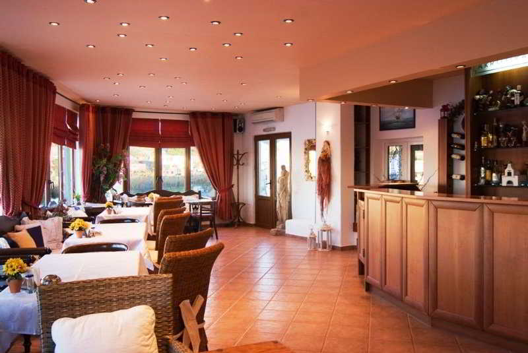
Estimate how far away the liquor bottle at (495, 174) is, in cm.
565.0
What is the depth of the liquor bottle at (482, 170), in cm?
620.0
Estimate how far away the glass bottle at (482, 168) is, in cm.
620.0
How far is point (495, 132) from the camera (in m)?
6.110
